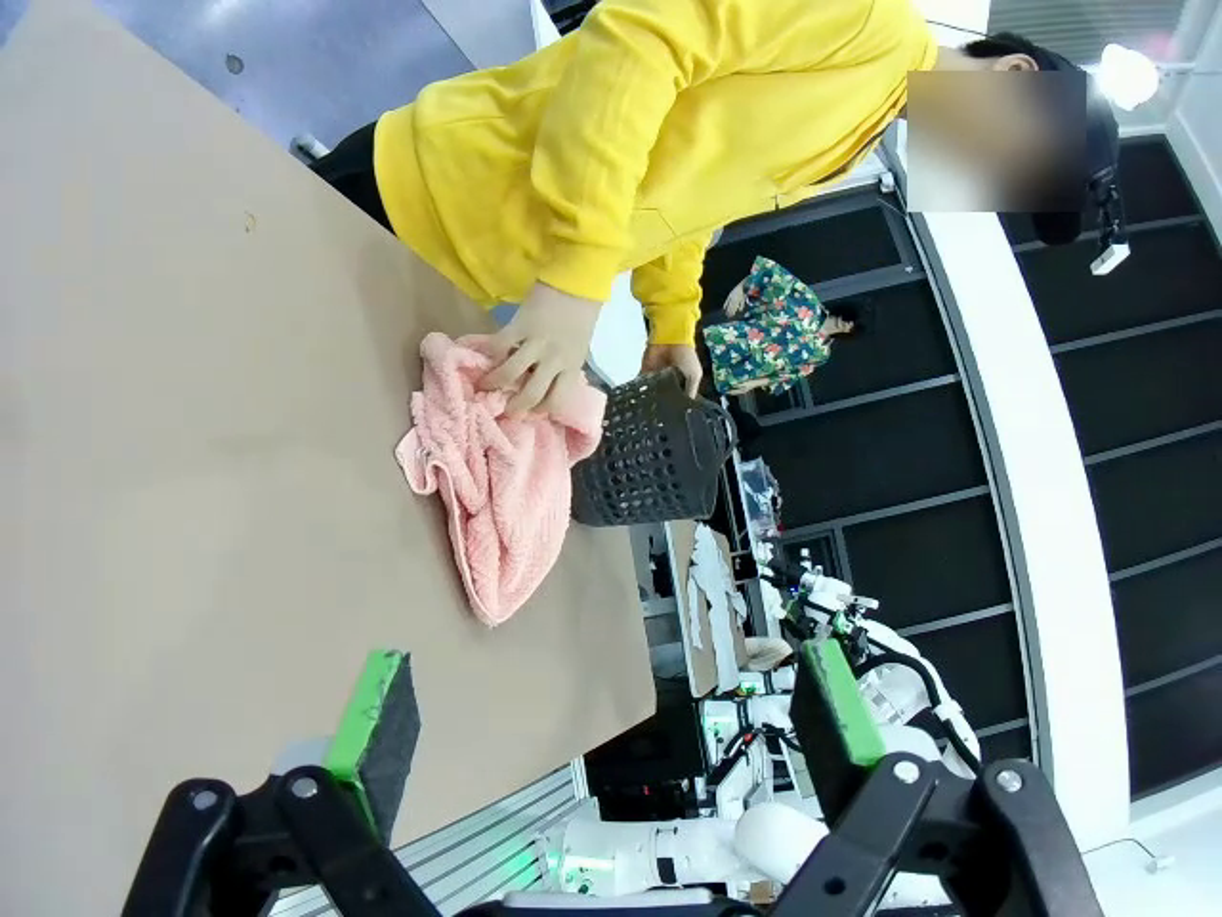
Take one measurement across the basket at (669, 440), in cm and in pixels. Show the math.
Actual size ≈ 21.2 cm
Edges: (652, 375), (652, 522)
Size in the image = 522 - 375 = 147 px
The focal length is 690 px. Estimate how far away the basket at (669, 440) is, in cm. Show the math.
Depth = focal length × actual size / size in the image = 690 × 21.2 / 147 = 99.5 cm
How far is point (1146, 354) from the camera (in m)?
3.26
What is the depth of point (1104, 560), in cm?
326.2
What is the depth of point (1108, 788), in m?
3.03
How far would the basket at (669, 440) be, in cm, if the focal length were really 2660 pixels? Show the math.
Depth = focal length × actual size / size in the image = 2660 × 21.2 / 147 = 383.6 cm
